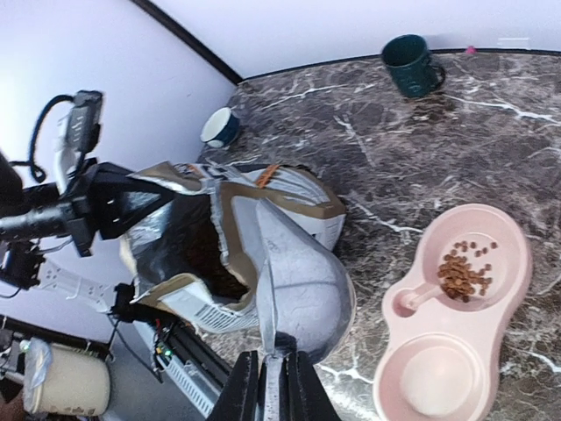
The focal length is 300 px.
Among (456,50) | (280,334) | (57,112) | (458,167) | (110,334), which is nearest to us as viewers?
(280,334)

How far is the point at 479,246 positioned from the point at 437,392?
191mm

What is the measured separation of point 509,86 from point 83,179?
1.991ft

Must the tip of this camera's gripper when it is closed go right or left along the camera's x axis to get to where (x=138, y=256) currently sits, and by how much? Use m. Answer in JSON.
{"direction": "left", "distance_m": 0.136}

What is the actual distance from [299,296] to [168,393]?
65.5 cm

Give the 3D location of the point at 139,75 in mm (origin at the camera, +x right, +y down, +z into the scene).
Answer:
(-390, -398, 767)

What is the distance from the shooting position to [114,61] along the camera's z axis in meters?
0.70

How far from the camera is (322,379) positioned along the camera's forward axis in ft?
1.28

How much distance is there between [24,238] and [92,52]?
67.3 cm

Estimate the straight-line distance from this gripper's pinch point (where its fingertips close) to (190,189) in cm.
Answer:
18.1

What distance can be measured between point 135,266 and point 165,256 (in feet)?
0.11

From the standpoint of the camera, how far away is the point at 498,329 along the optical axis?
0.785 ft

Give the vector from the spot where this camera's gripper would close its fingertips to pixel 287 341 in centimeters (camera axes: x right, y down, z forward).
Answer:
(0.5, -0.9, -0.1)

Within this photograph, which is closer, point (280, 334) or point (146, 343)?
point (280, 334)

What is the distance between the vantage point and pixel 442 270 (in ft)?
1.11

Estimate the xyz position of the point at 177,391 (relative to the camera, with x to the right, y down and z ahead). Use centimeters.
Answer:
(-20.7, 39.3, 55.2)

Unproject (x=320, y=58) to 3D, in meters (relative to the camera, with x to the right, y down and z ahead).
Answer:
(0.127, -0.403, 0.720)

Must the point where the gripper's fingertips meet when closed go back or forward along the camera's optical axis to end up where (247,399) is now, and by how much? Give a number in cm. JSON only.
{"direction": "back", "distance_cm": 3.0}

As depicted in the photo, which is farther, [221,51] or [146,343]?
[221,51]

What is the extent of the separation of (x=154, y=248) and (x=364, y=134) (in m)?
0.41

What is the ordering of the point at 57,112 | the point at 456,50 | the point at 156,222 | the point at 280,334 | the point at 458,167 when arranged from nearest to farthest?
the point at 280,334
the point at 156,222
the point at 458,167
the point at 456,50
the point at 57,112

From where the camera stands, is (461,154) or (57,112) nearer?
(461,154)

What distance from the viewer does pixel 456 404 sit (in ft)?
0.85

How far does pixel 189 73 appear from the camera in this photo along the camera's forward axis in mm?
873

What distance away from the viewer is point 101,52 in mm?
671

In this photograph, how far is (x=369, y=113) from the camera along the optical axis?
536 millimetres

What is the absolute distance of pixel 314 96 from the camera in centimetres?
66.3
